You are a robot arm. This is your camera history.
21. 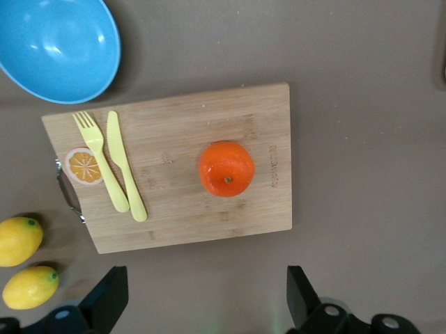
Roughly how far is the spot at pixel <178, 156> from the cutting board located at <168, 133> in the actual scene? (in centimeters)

3.6

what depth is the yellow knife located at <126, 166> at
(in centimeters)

38.5

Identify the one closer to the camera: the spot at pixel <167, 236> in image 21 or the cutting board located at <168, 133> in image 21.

cutting board located at <168, 133> in image 21

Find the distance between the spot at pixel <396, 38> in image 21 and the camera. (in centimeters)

34.9

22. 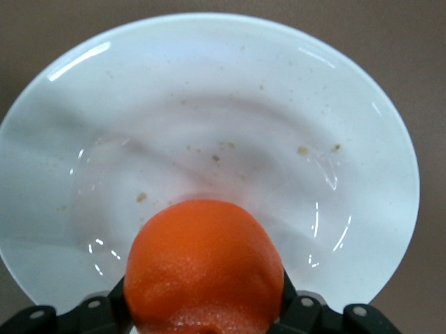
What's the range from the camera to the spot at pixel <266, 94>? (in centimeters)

12.9

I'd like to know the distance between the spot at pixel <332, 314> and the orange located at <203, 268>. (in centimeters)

5.5

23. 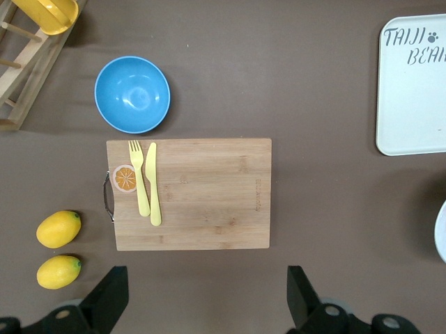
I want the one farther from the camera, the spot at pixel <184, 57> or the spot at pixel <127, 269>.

spot at pixel <127, 269>

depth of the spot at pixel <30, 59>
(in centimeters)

45.0

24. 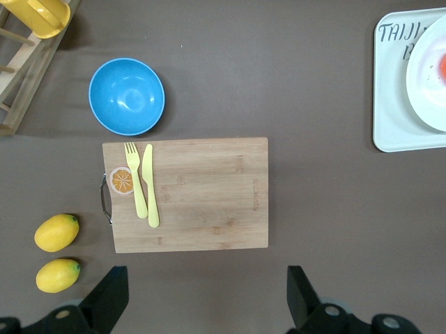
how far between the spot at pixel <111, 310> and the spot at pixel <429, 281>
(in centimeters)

74.3

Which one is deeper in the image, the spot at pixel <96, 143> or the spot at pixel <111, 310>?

spot at pixel <96, 143>

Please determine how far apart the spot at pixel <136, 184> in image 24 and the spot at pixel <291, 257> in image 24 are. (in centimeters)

37.2

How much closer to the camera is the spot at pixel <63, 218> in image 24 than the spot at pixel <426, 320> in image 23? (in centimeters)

9.7

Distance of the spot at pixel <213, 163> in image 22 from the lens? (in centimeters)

15.2

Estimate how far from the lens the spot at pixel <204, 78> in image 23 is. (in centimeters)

52.8

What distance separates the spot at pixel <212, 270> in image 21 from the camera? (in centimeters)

49.8

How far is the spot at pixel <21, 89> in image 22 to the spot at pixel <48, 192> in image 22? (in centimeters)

5.5

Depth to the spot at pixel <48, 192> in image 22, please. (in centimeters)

14.5

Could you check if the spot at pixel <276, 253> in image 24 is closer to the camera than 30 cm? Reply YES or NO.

NO.

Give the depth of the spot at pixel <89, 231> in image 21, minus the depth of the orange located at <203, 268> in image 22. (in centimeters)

34.2

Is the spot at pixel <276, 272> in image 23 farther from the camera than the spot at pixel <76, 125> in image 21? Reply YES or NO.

YES.

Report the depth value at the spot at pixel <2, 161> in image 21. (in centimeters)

38.7

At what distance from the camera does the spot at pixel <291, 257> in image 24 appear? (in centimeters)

60.1

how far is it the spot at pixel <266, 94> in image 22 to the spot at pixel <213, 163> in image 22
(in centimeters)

4.7

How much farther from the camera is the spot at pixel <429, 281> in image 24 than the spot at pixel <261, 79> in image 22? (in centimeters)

49.5

